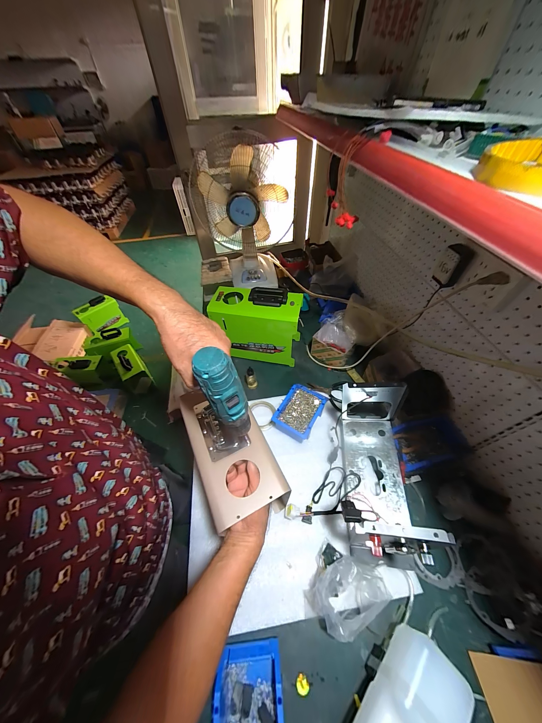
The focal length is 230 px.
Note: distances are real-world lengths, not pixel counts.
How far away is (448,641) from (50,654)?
68.0cm

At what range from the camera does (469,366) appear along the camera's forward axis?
58.9cm

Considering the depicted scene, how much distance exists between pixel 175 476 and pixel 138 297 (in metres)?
0.796

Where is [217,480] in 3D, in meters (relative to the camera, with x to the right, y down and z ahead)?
(-0.097, 0.215, 0.415)

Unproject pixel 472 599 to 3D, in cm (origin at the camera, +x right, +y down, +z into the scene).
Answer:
(42.5, 50.2, 48.7)

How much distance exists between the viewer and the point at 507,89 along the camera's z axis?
44.6 centimetres

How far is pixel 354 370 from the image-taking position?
853 mm

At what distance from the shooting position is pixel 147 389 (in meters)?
1.667

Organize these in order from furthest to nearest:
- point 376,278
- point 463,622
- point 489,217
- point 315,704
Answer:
point 376,278 → point 463,622 → point 315,704 → point 489,217

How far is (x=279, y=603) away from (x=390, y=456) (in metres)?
0.419

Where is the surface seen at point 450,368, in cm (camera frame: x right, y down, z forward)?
(50.4, 2.0, 64.9)

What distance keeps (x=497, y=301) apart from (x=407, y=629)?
670mm

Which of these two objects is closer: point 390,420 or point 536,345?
point 536,345

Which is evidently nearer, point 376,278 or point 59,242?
point 59,242

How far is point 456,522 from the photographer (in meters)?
0.564

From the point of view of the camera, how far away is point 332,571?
1.491 ft

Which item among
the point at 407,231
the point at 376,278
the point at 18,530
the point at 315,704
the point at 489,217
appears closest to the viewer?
the point at 18,530

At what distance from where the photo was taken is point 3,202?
252 mm

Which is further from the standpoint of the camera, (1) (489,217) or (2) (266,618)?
(2) (266,618)

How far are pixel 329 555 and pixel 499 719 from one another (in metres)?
0.336

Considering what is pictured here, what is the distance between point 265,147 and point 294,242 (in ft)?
3.328

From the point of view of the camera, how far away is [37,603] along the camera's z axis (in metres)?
0.169

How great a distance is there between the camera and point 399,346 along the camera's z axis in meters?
0.841
